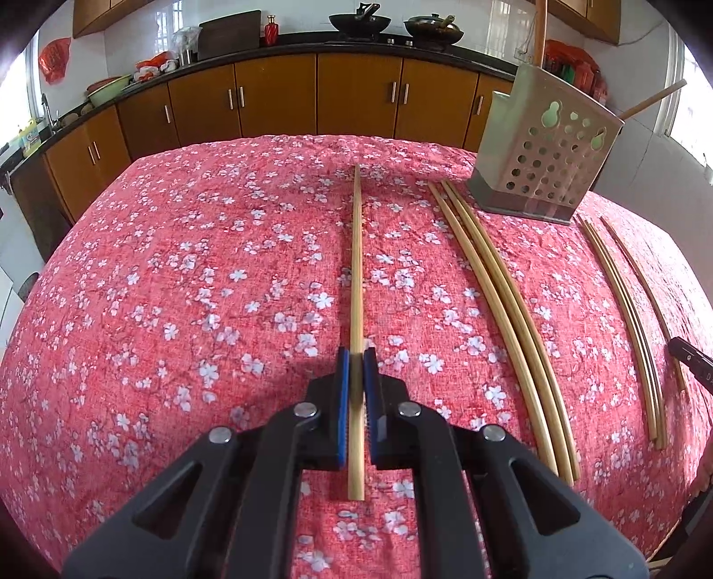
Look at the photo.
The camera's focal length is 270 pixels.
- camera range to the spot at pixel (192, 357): 5 inches
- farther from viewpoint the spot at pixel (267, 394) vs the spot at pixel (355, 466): The spot at pixel (267, 394)
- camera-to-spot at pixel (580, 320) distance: 6 inches
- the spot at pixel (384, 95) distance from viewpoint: 40 inches
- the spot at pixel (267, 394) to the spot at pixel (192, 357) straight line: 2 inches
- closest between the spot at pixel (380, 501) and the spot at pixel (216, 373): The spot at pixel (380, 501)
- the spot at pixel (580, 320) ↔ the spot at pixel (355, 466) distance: 7 inches
